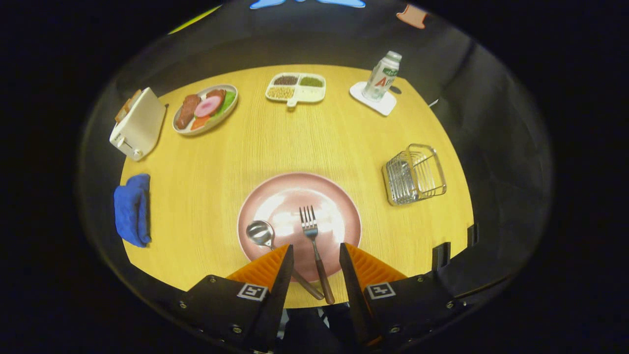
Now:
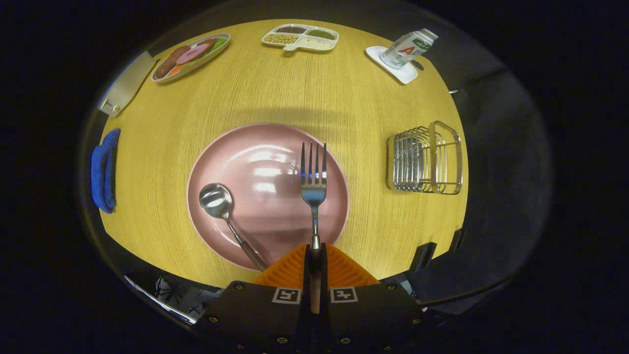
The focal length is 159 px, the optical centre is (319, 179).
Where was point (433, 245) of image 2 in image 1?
[448, 244]
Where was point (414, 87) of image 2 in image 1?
[395, 115]
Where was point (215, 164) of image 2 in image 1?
[256, 206]
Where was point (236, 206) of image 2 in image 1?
[276, 235]
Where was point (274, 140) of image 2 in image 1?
[298, 184]
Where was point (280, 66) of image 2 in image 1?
[288, 121]
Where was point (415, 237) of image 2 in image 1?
[427, 240]
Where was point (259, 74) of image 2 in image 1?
[271, 131]
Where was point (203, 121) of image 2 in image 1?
[236, 172]
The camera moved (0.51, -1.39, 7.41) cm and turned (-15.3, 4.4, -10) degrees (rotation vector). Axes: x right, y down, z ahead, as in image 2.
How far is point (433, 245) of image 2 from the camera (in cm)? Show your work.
Same point in image 1: (448, 244)
Lens distortion: too large to triangulate
Estimated depth ≈ 26.2 cm
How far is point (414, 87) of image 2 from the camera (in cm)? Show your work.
Same point in image 1: (395, 115)
Lens distortion: too large to triangulate
Estimated depth ≈ 27.8 cm
